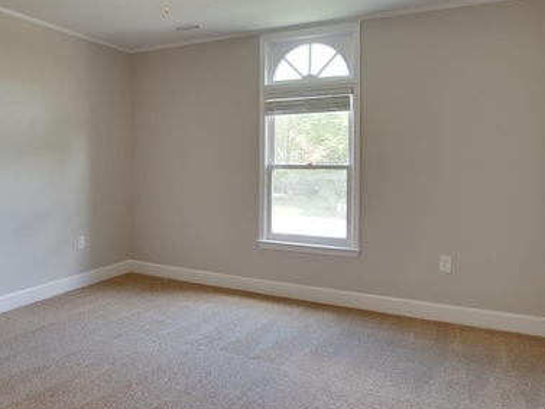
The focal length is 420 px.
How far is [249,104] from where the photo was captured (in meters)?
4.11

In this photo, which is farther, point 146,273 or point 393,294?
point 146,273

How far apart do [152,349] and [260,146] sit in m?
2.05

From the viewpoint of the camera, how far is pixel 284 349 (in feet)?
9.95

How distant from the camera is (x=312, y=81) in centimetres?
383

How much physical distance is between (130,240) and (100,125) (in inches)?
53.7

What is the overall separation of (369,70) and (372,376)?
7.83 ft

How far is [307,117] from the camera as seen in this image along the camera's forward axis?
3961mm

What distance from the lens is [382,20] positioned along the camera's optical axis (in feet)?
11.6

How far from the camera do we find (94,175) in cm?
436

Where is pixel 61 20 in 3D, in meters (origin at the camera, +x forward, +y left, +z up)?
(3.62, 1.91, 1.66)

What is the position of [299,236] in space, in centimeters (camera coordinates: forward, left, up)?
(408, -25, -29)

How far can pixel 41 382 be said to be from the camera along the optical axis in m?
2.50

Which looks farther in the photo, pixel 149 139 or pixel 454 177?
pixel 149 139

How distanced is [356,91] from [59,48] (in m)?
2.81

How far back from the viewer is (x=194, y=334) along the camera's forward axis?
322cm

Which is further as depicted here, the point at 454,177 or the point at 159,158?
the point at 159,158

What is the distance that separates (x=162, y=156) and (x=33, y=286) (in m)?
1.76

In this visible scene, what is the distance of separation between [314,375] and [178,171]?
263cm

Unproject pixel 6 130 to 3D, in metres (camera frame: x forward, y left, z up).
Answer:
(3.47, 2.26, 0.63)

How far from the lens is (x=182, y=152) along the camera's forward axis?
448cm
